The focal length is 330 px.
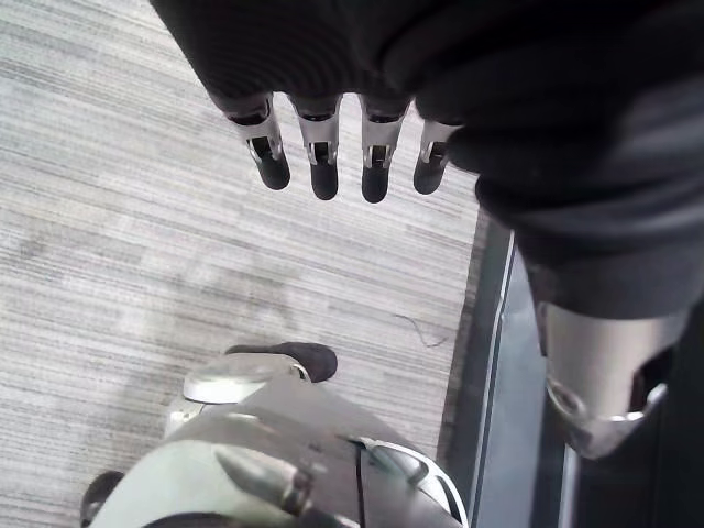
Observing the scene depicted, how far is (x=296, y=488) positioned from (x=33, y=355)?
22.36 inches

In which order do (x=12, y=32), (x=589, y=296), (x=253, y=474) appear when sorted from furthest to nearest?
(x=12, y=32)
(x=253, y=474)
(x=589, y=296)

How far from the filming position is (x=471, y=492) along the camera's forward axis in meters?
0.478

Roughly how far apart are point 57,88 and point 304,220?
17.89 inches

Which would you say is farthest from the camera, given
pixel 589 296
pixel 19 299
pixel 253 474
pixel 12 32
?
pixel 12 32

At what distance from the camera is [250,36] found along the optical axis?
0.072 metres

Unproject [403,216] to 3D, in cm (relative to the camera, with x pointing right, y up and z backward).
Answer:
(8.1, 11.5, -66.6)

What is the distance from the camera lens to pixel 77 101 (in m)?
0.556

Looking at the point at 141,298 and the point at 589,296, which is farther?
the point at 141,298

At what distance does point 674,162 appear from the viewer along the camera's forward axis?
0.163 feet

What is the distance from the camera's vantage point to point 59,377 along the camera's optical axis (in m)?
0.499

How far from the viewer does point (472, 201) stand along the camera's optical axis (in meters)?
0.706

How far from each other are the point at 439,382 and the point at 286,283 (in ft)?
1.104

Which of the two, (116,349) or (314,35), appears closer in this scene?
(314,35)

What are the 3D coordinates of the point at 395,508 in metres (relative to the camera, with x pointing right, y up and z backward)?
(0.017, -0.122, -0.174)

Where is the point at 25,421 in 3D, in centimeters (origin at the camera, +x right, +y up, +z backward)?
(-48.9, -21.5, -48.0)

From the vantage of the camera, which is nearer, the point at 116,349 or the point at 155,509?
the point at 155,509

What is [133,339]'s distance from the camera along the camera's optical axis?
530 mm

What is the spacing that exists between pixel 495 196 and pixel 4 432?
2.352 ft

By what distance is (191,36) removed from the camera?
0.074m

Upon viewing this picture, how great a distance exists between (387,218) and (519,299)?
27.9cm

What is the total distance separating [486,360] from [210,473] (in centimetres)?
45.3

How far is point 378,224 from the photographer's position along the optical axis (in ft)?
2.138
